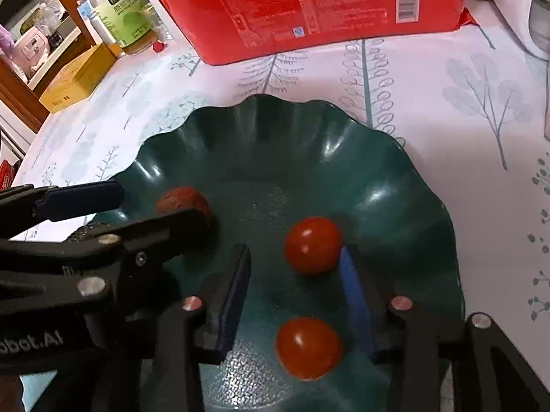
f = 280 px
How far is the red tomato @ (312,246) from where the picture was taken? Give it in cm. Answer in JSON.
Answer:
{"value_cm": 11.9}
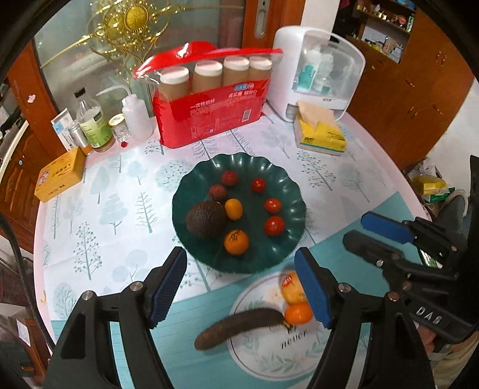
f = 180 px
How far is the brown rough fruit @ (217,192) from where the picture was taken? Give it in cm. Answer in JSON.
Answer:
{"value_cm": 32.2}
